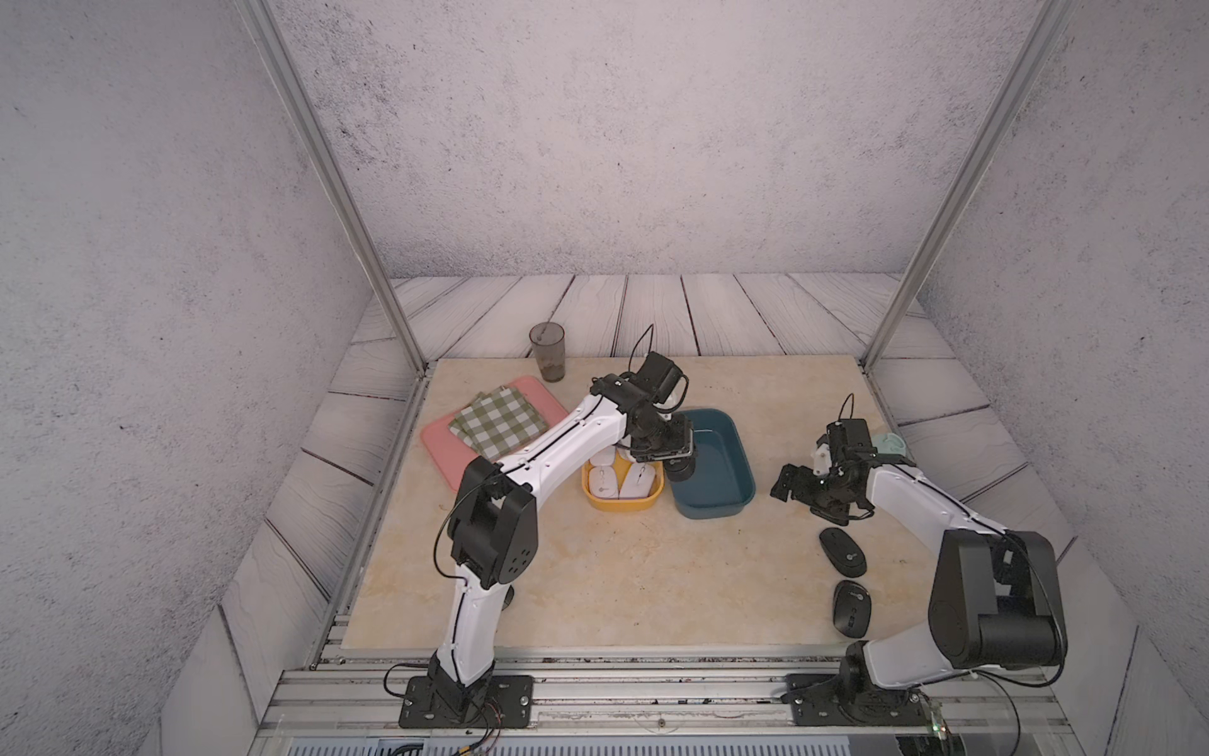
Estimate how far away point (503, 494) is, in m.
0.556
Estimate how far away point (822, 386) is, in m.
1.202
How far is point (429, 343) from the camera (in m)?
1.231
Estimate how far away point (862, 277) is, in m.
1.086
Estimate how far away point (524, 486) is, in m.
0.520
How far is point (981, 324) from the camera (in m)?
0.890
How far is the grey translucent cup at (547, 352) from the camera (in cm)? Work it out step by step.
Edges: (547, 321), (547, 382)
Actual size ≈ 15.0 cm
Size in the image = 382 - 321 = 61 px
Focal length ≈ 480 px
Depth = focal length × actual size / size in the image = 480 × 15.0 / 61 = 118.0 cm
